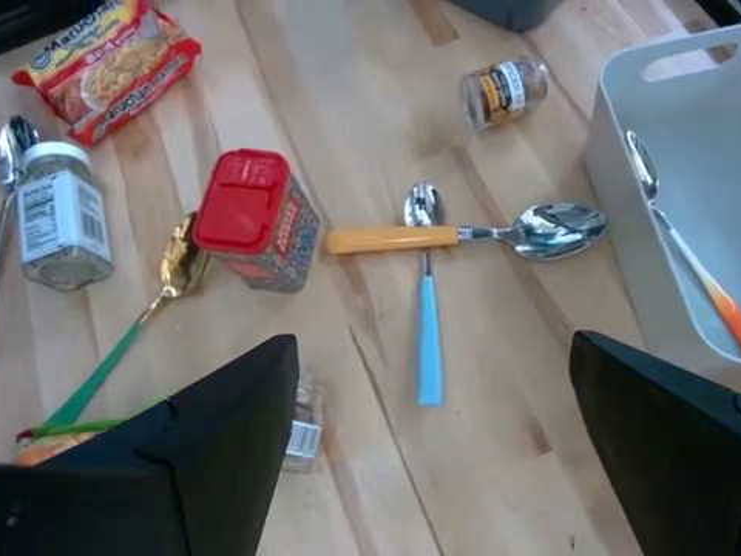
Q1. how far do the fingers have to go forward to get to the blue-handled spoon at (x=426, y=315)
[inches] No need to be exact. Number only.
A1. 8

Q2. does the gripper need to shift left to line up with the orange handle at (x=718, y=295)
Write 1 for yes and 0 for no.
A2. 0

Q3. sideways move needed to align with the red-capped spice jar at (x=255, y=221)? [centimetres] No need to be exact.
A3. 9 to the left

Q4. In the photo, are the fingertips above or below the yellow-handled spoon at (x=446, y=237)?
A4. below

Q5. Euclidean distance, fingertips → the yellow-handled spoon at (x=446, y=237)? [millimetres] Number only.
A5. 245

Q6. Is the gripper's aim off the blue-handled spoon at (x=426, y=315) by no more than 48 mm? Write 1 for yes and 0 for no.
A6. 0

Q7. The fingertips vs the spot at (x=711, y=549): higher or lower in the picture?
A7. higher

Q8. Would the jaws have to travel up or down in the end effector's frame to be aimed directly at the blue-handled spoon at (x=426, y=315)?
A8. down

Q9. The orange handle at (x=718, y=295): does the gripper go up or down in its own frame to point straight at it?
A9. down

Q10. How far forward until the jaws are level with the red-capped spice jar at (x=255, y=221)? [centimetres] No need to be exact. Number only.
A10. 19

